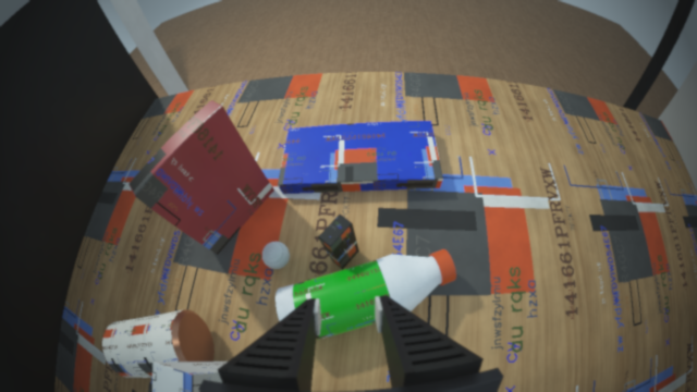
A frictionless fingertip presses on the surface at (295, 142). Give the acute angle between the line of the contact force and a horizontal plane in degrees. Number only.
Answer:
90
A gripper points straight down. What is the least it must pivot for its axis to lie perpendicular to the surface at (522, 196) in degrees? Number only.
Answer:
0
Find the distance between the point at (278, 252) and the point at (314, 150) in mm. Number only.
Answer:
127
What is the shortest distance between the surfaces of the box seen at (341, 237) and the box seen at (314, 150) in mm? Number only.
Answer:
61
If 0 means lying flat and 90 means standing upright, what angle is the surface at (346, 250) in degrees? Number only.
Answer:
90
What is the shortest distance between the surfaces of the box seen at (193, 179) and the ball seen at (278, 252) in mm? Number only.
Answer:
51
